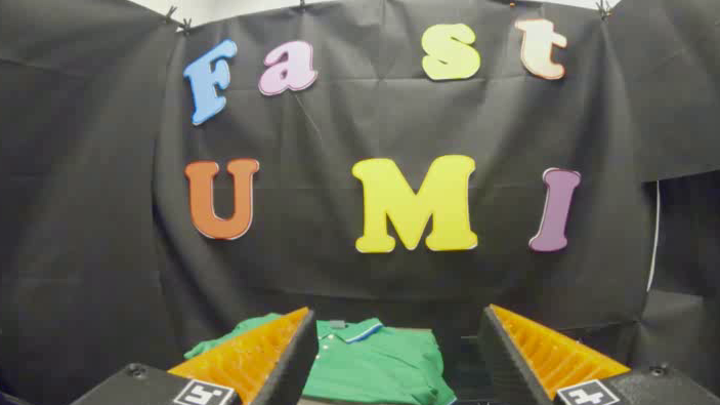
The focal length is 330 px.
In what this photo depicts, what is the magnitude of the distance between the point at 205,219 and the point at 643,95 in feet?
4.983

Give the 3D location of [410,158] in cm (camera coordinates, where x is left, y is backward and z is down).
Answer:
(-14.6, -95.7, -14.8)

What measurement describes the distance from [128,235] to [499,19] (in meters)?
1.552

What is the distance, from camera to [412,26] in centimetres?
95.8

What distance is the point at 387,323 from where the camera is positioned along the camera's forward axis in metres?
0.993

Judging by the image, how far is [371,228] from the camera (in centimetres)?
98.2

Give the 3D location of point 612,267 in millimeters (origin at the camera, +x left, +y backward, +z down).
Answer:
(-765, -778, 246)

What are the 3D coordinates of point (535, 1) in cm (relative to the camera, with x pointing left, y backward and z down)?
(-61.0, -85.3, -84.1)

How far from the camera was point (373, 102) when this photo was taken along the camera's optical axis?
975 mm

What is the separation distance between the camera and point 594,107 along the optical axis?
805 millimetres

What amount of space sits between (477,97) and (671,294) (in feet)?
3.084

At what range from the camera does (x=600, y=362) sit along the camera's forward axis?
75 mm

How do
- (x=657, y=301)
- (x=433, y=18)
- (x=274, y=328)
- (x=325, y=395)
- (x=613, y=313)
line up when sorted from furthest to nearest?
(x=433, y=18) > (x=613, y=313) > (x=657, y=301) > (x=325, y=395) > (x=274, y=328)

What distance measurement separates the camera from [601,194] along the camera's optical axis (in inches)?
31.73

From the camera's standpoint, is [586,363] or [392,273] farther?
[392,273]

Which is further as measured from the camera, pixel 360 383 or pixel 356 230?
pixel 356 230

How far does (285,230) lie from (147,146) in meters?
0.654

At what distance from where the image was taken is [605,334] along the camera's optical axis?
768 millimetres

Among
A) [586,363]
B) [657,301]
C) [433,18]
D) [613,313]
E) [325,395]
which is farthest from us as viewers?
[433,18]

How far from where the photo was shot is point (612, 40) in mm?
732

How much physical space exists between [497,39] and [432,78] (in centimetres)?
28.8

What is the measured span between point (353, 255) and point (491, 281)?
1.410 ft

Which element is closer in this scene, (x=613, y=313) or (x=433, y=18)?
(x=613, y=313)
